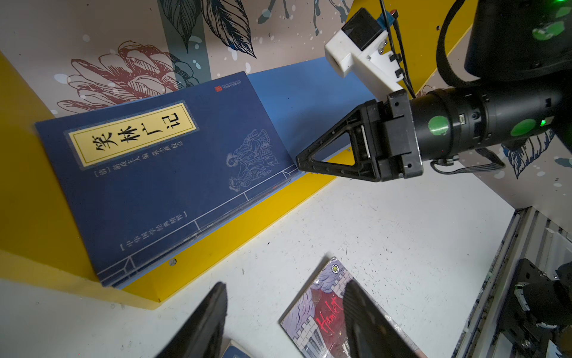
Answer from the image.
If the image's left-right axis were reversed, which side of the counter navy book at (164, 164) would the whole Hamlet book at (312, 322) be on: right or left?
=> left
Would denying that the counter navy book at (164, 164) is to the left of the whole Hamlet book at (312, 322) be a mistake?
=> yes
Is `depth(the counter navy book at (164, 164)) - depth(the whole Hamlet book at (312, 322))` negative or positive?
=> negative
